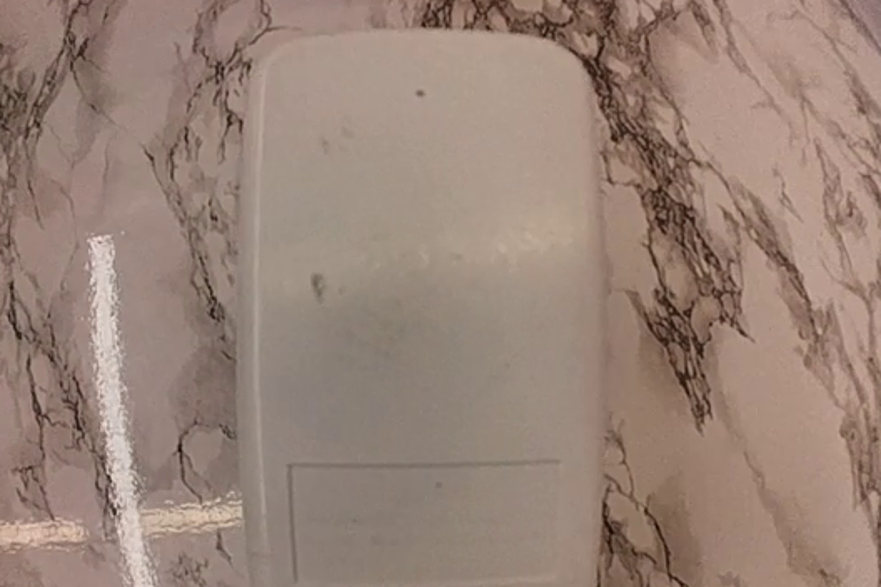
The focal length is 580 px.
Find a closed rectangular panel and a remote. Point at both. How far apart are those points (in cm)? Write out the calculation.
Closed rectangular panel: at (422, 521), depth ≈ 7.7 cm
Remote: at (416, 366), depth ≈ 7.7 cm
Offset across the image ≈ 2.1 cm
Depth offset = 7.7 - 7.7 = 0.0 cm
Distance = sqrt(offset across the image^2 + depth offset^2) = sqrt(2.1^2 + 0.0^2) = 2.1 cm
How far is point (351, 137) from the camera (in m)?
0.077
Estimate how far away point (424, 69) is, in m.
0.077
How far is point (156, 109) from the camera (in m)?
0.257
